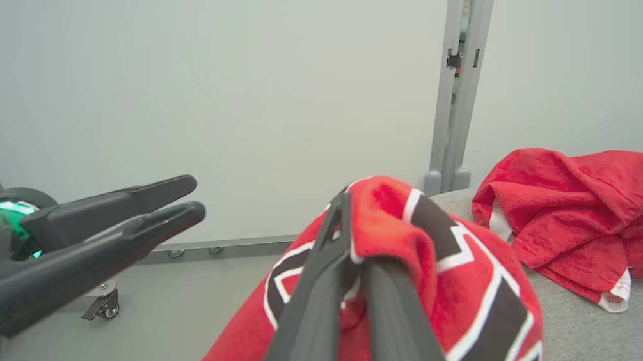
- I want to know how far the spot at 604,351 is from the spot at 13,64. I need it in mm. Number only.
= 897
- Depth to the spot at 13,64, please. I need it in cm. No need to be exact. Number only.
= 56
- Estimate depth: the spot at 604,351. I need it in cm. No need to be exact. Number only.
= 21
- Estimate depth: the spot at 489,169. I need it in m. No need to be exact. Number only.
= 0.69
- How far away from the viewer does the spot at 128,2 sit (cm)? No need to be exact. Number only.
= 52
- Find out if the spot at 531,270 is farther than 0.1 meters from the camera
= Yes
